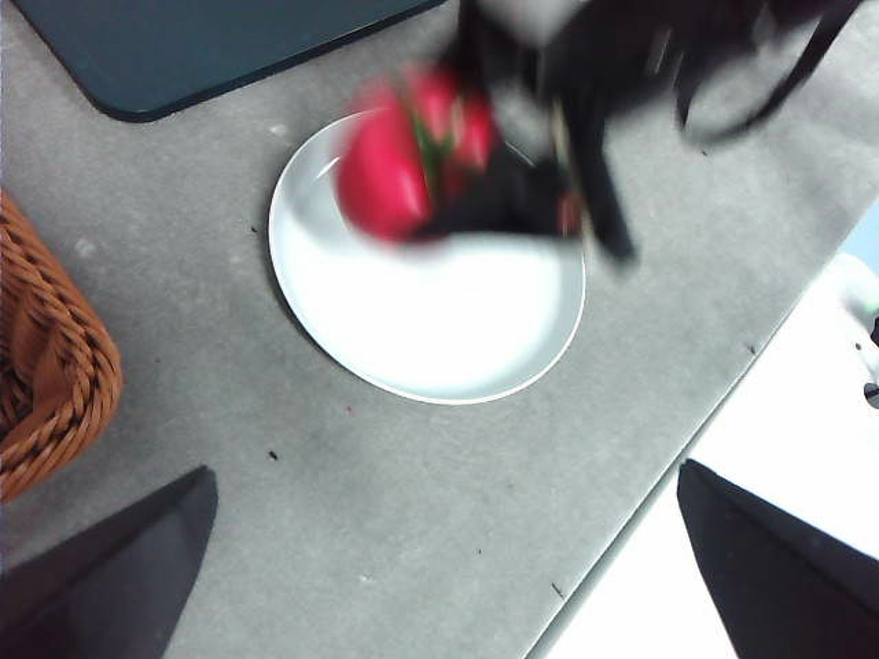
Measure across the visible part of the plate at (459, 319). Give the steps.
True size ≈ 18.0 cm
Edges: (274, 198), (557, 359)
Apparent size = √((557 - 274)² + (359 - 198)²) = 326 px
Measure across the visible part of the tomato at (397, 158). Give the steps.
True size ≈ 6.9 cm
Edges: (343, 212), (464, 92)
Apparent size = √((464 - 343)² + (212 - 92)²) = 170 px
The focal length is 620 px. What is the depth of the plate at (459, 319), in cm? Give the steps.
Distance from the camera = focal length × true size / apparent size = 620 × 18.0 / 326 = 34.2 cm
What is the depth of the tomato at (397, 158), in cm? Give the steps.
Distance from the camera = focal length × true size / apparent size = 620 × 6.9 / 170 = 25.2 cm
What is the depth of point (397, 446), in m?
0.323
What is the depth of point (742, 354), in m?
0.428
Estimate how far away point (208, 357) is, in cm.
30.7
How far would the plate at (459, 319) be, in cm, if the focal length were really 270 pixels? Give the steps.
Distance from the camera = focal length × true size / apparent size = 270 × 18.0 / 326 = 14.9 cm
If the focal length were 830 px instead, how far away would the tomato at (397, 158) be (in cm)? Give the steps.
Distance from the camera = focal length × true size / apparent size = 830 × 6.9 / 170 = 33.7 cm
